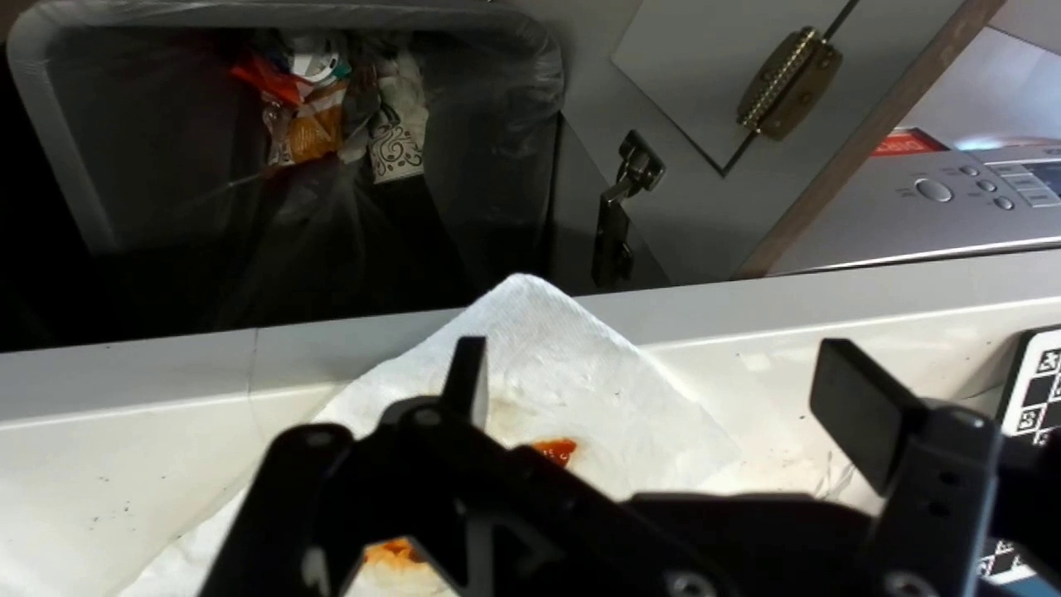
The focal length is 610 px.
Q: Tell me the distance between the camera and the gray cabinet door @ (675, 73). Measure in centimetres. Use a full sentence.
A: The range from the camera to the gray cabinet door @ (675, 73) is 38.4 cm.
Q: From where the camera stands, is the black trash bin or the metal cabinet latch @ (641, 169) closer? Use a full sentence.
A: Looking at the black trash bin and the metal cabinet latch @ (641, 169), what sits nearer the lens is the metal cabinet latch.
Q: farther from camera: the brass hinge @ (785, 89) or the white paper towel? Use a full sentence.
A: Looking at the brass hinge @ (785, 89) and the white paper towel, the one further back is the brass hinge.
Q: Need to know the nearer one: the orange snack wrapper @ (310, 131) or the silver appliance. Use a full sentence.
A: Looking at the orange snack wrapper @ (310, 131) and the silver appliance, what sits nearer the lens is the silver appliance.
